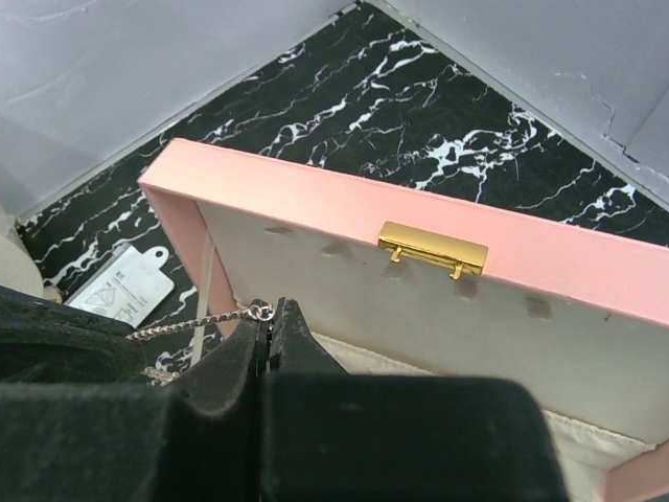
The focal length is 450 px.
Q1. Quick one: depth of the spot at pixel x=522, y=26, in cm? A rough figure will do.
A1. 44 cm

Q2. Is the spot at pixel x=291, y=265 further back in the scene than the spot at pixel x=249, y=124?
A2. no

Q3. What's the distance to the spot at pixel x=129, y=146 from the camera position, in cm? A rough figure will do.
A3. 52 cm

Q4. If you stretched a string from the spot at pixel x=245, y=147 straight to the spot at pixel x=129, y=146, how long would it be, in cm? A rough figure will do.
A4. 15 cm

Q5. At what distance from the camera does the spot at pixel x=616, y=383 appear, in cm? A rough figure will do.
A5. 19 cm

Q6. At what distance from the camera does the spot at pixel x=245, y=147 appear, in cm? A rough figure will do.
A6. 49 cm

